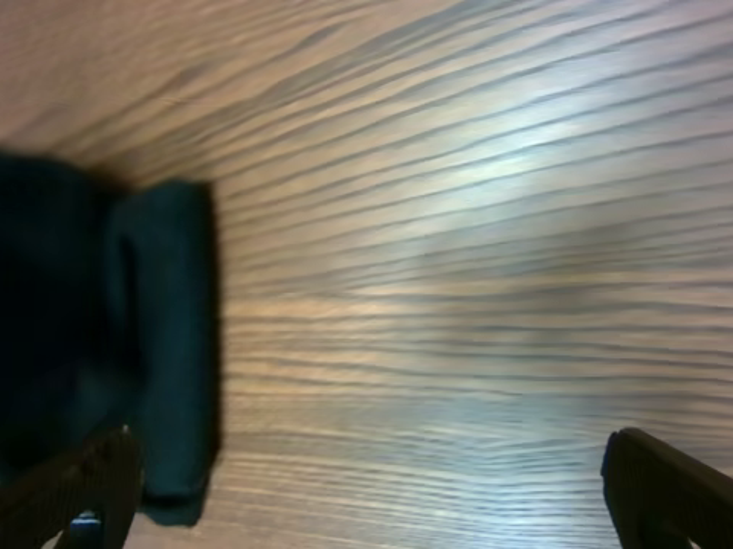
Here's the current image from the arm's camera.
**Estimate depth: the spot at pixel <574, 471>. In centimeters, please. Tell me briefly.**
I'd say 21.5 centimeters.

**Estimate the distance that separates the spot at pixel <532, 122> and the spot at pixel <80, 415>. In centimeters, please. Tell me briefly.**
About 26.6 centimeters, straight-line.

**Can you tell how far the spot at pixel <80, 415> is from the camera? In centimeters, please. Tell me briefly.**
I'd estimate 26.3 centimeters.

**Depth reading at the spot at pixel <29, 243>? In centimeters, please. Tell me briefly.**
About 25.6 centimeters.

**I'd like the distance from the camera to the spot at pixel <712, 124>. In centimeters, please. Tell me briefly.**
17.8 centimeters or so.

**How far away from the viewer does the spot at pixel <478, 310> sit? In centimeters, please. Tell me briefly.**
About 21.8 centimeters from the camera.

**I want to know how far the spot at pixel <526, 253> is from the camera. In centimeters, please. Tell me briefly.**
20.8 centimeters or so.

